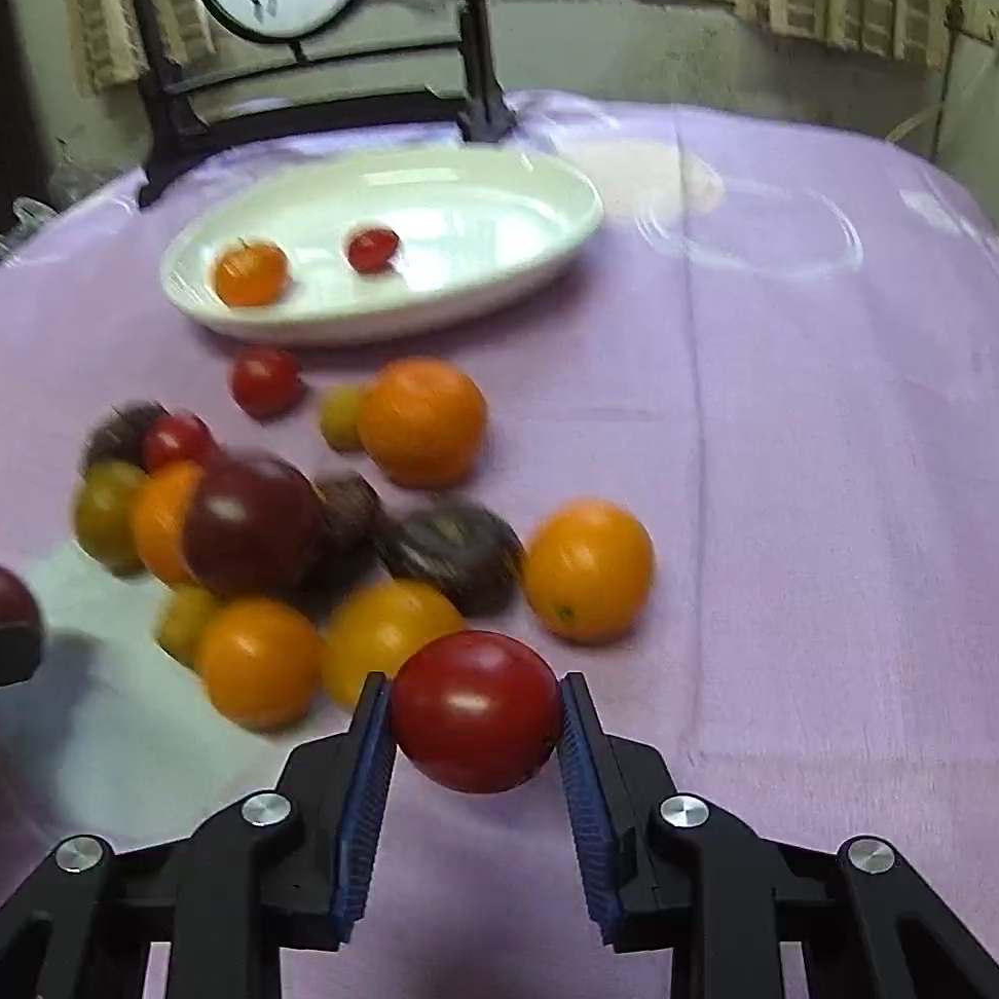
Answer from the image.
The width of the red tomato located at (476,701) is 3.1 centimetres.
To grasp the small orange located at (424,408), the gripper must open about 4.4 centimetres.
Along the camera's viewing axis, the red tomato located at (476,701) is 10.5 centimetres out.
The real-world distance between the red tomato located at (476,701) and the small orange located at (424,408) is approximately 12.8 centimetres.
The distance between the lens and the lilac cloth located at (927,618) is 16.6 centimetres.
